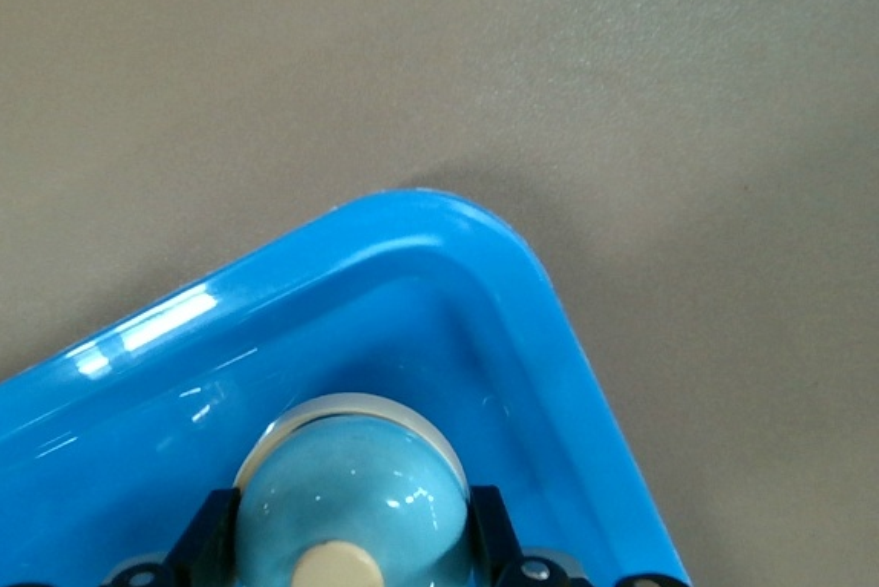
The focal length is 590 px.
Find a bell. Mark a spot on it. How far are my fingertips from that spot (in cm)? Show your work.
Where the fingertips would meet: at (353, 512), depth ~ 16.4 cm
Bell: at (351, 538), depth ~ 12.0 cm
Forward = object depth - fingertip depth = 12.0 - 16.4 = -4.4 cm
Right of the fingertips ~ 0.2 cm
Down from the fingertips ~ -1.1 cm
Total distance = sqrt(forward**2 + right**2 + down**2) = sqrt((-4.4)**2 + 0.2**2 + (-1.1)**2) = 4.5 cm
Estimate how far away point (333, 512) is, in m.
0.12
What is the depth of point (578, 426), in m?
0.14
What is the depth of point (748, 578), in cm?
18.0
